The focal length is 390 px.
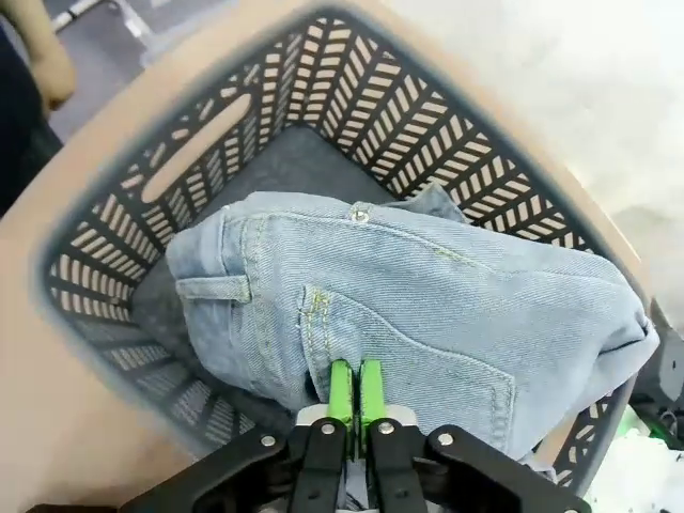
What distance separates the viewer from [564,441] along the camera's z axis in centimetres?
20.7

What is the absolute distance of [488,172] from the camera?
0.739ft

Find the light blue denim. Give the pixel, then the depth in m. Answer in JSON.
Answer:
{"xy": [428, 311], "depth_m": 0.143}

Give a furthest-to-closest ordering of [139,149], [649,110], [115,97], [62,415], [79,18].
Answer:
[79,18] > [649,110] > [115,97] > [62,415] > [139,149]

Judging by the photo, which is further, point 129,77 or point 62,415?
point 129,77

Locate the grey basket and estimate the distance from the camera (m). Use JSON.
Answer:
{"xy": [428, 118], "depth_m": 0.223}

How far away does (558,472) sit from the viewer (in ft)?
0.630

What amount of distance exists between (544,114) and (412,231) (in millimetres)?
1505

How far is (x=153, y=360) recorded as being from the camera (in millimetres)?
183

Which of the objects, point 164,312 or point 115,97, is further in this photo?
point 115,97

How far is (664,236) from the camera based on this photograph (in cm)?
125.6

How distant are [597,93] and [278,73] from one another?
136.9 cm

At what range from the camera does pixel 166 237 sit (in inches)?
9.27

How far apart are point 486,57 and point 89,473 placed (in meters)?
1.606

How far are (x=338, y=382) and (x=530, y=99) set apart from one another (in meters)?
1.536

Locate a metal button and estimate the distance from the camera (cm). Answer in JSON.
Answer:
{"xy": [361, 216], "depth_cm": 14.9}

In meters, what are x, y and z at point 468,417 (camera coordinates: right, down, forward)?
(0.053, 0.067, 0.145)

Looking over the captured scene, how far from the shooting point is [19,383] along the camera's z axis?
0.201 meters

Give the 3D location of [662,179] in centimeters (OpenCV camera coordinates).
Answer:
(123.7, -29.1, 109.9)

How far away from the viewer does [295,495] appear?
0.252 feet
